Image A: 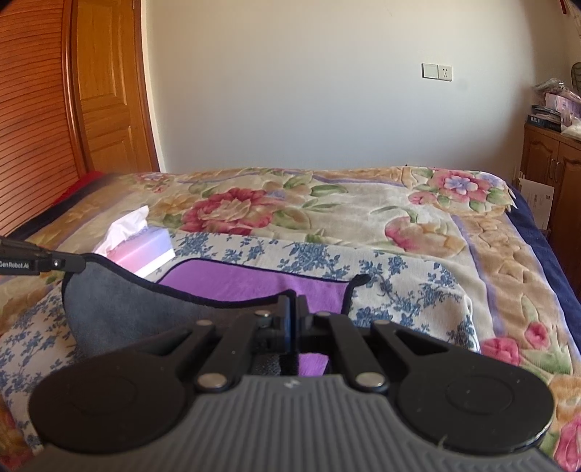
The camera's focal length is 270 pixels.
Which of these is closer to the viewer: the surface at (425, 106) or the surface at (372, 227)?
the surface at (372, 227)
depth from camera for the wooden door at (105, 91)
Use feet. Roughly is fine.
4 ft
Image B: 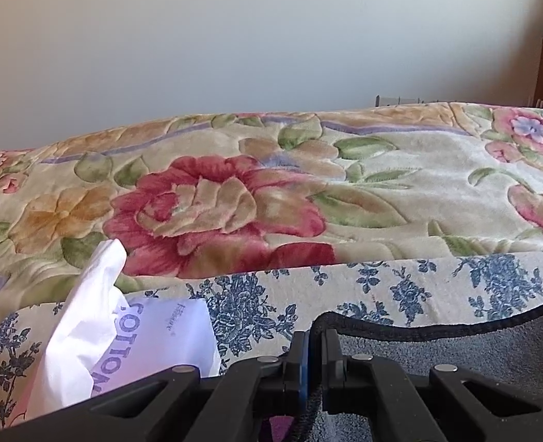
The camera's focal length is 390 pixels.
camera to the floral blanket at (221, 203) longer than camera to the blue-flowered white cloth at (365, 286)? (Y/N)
Y
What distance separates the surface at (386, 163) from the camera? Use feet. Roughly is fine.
2 ft
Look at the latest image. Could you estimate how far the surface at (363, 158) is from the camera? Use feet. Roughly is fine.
2 ft
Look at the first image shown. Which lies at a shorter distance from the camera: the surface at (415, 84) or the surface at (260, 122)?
the surface at (415, 84)
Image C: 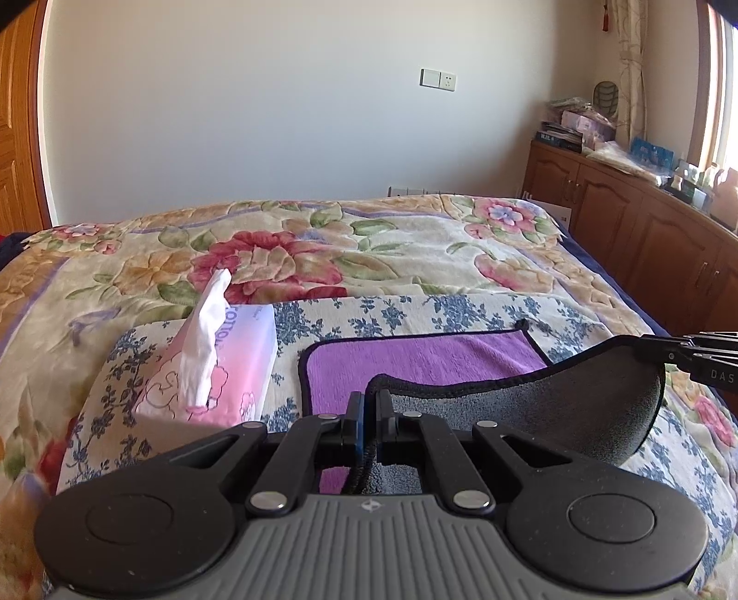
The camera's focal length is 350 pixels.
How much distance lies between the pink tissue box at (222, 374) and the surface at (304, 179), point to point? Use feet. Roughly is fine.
5 ft
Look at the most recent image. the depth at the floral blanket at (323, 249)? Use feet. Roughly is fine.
2 ft
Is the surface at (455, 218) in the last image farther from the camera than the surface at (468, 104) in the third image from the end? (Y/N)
N
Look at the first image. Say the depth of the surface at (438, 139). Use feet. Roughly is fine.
4 ft
